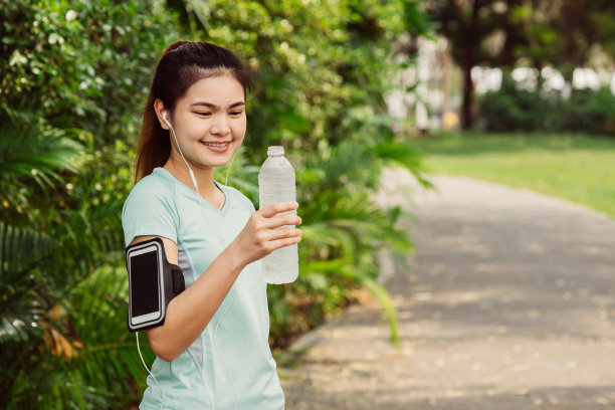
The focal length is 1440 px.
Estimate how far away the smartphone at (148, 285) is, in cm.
236.8
